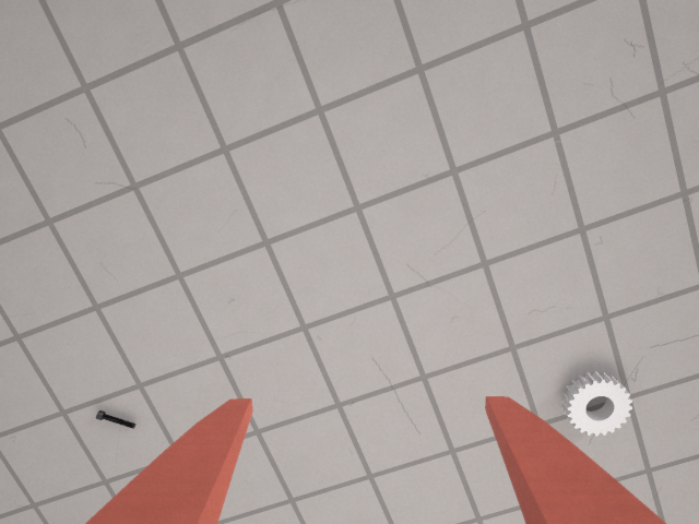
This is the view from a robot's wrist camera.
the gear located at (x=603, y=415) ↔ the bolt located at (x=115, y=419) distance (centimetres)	25
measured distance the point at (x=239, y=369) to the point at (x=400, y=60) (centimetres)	17
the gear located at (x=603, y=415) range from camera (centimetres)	26
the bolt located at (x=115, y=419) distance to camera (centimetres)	27
